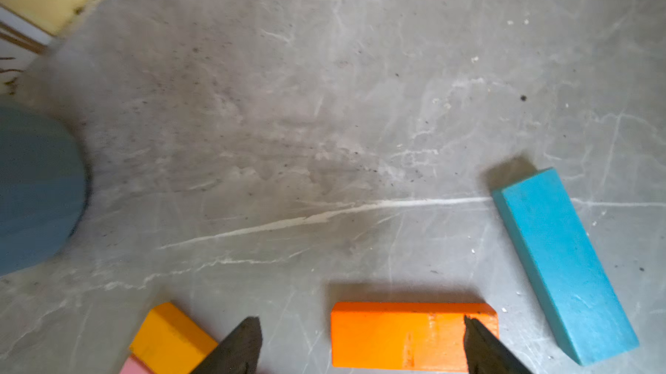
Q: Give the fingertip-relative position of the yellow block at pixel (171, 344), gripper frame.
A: Head 11.3 cm left, 5.8 cm down and 3.3 cm forward.
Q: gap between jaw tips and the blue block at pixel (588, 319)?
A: Roughly 12.2 cm.
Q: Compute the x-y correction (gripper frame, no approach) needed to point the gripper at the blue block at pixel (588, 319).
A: The alignment correction needed for the blue block at pixel (588, 319) in the gripper's frame is 11.7 cm right and 2.4 cm down.
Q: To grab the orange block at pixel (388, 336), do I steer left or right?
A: Going by the photo, right.
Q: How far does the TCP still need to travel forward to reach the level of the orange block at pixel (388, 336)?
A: Something like 2.6 cm.
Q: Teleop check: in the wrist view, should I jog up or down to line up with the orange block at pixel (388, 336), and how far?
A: Nudge it 4.0 cm down.
